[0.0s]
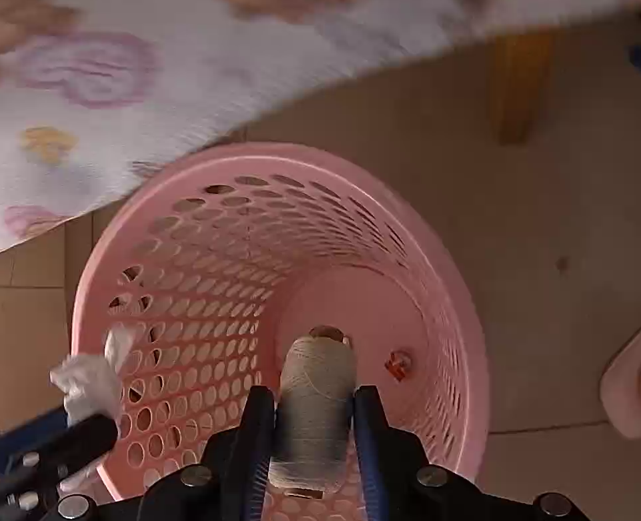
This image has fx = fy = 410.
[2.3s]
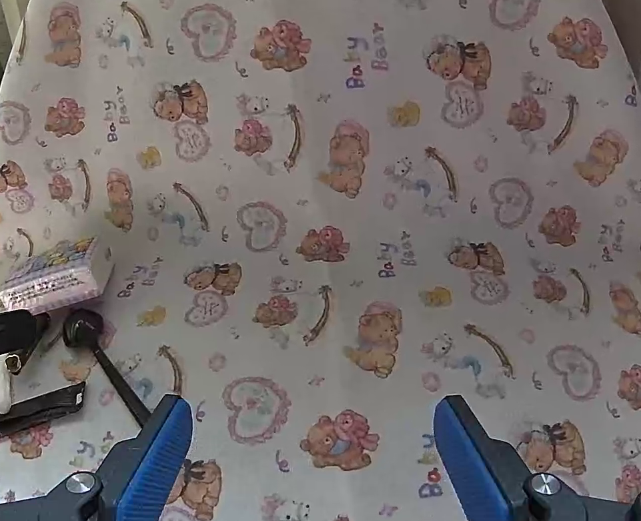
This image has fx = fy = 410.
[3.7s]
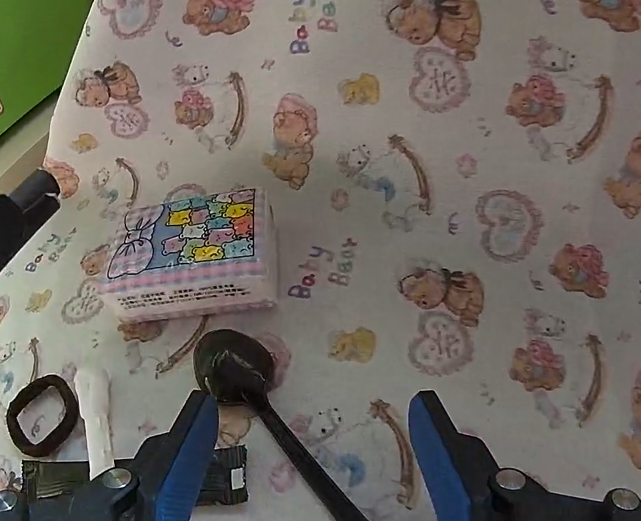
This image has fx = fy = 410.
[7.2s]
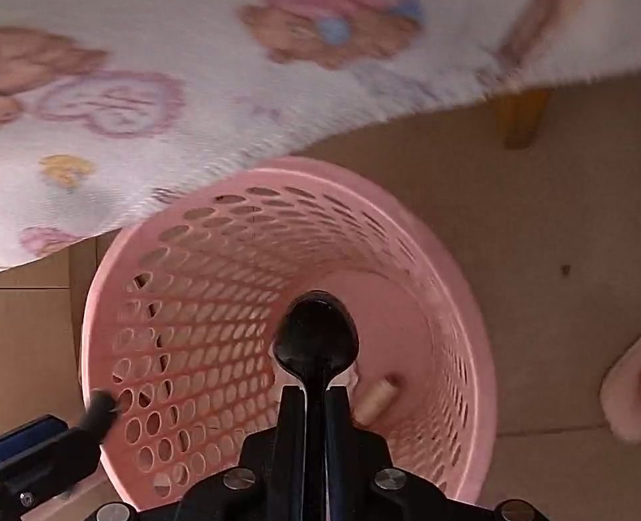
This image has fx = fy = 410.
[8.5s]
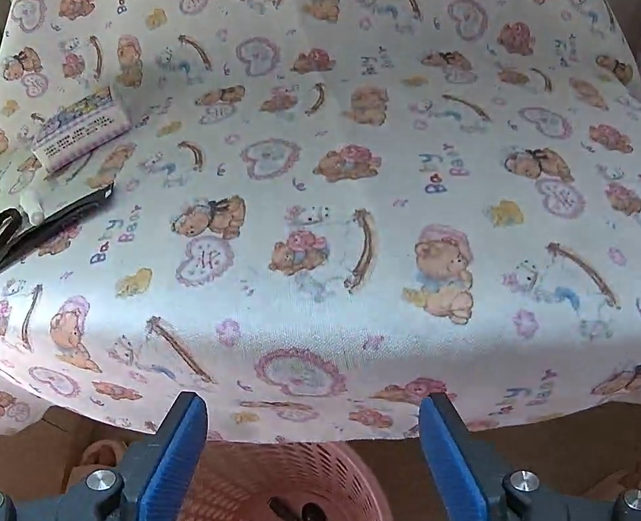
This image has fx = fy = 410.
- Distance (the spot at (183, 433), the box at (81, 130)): 0.248 m.
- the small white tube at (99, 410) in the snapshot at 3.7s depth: 0.138 m.
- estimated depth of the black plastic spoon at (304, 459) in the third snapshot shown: 0.127 m.
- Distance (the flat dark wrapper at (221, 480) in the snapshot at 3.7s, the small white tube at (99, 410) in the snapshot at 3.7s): 0.059 m.
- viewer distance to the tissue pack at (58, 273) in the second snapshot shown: 0.215 m.
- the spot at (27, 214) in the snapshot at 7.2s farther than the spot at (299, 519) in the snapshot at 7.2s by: 0.029 m.
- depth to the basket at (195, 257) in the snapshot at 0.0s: 0.281 m.
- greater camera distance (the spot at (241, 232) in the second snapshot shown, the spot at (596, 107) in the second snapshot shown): The spot at (241, 232) in the second snapshot shown.
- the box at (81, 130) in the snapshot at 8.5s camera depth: 0.245 m.
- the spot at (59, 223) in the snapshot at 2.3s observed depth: 0.290 m.
